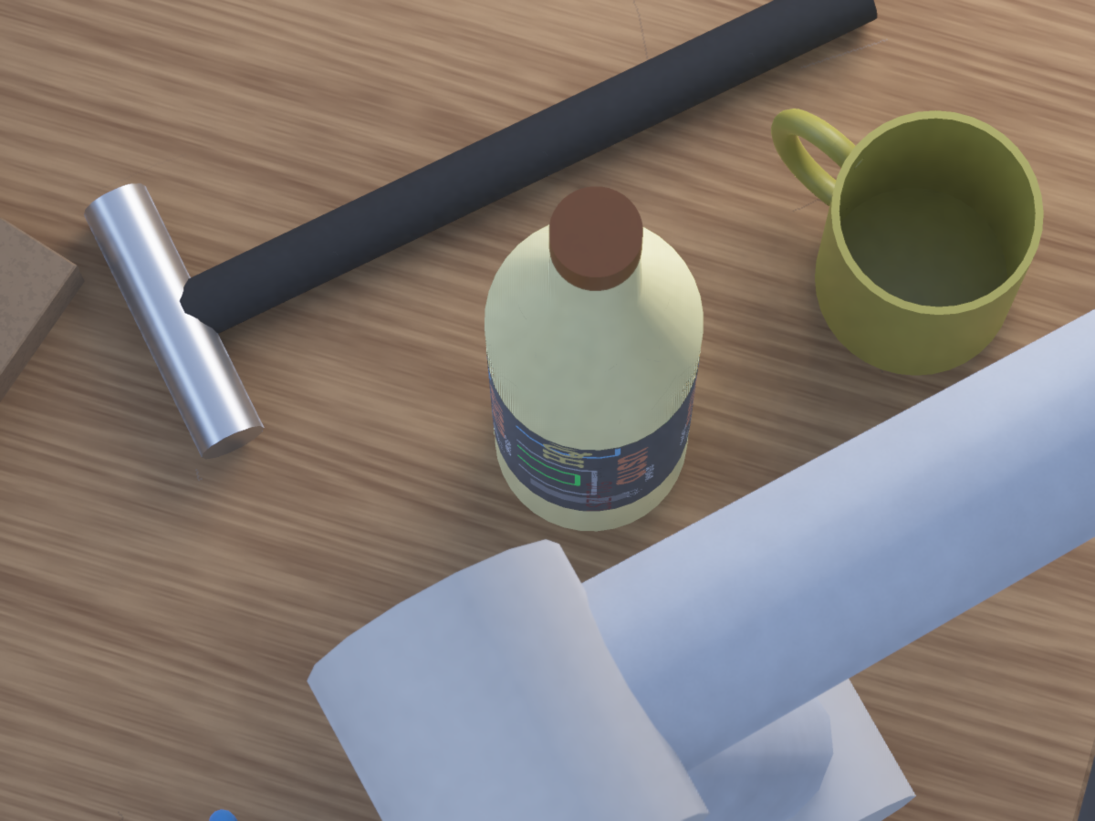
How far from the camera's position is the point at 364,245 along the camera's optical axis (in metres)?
1.475

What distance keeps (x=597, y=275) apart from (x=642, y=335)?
7.9cm

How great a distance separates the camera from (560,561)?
3.034ft

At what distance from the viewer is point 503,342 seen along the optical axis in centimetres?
128.5

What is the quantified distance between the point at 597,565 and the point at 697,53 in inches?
8.17

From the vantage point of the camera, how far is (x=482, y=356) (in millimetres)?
1488

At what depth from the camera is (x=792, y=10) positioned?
58.75 inches

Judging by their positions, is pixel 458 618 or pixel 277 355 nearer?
pixel 458 618

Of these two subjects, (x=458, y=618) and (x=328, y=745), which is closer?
(x=458, y=618)

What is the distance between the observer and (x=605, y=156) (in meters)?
1.506

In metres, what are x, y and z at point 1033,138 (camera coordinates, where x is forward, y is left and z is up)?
(1.506, -0.195, 0.109)

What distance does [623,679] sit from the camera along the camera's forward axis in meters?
0.914

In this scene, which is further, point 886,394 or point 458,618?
point 886,394

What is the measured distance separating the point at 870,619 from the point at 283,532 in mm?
550

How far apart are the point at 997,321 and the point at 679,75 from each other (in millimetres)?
161

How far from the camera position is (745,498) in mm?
965

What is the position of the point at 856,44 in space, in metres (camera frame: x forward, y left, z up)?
(1.516, -0.125, 0.148)

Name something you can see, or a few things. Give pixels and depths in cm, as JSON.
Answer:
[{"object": "hammer", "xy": [414, 206], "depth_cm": 147.5}, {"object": "mug", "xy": [917, 233], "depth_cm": 149.3}]
